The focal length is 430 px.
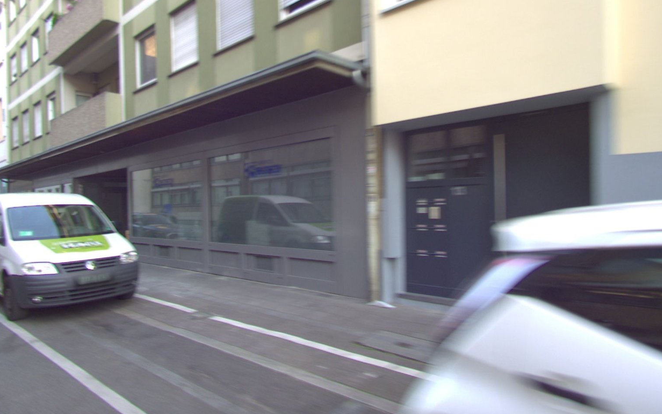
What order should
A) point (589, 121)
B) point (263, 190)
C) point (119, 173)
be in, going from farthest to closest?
point (119, 173) > point (263, 190) > point (589, 121)

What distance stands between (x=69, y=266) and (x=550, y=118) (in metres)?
6.17

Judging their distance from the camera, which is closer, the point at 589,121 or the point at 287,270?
the point at 589,121

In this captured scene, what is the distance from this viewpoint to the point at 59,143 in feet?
45.5

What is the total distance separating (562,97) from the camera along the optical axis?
14.8 feet

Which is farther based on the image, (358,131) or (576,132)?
(358,131)

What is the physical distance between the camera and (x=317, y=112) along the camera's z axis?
6684 millimetres

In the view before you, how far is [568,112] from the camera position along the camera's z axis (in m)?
4.70

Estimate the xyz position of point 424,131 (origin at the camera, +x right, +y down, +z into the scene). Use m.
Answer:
(1.22, -0.97, 5.79)

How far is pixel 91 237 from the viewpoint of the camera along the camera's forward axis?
6.45 m

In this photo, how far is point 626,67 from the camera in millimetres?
4187

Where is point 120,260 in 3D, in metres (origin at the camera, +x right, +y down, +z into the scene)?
(-3.11, 0.78, 6.22)

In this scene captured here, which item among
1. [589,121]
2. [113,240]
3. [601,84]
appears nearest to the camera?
[601,84]

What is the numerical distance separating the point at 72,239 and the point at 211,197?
2965mm

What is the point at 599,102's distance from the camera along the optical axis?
4.50m

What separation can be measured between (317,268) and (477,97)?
3.40 m

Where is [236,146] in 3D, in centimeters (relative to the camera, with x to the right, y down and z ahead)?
(-179, -110, 812)

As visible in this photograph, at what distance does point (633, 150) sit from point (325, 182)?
3828mm

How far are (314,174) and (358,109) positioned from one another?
1218 millimetres

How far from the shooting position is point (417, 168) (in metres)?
6.05

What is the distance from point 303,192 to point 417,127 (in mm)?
2253

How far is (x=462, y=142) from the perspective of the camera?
6.80m
